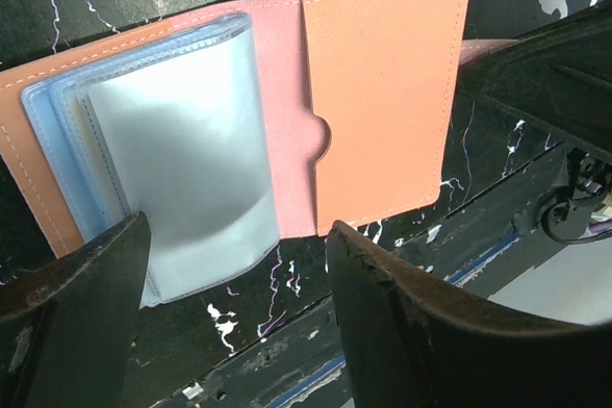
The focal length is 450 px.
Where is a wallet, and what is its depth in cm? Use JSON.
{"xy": [244, 119], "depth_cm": 14.6}
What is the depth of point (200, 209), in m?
0.155
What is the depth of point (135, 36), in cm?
13.0
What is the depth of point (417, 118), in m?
0.171
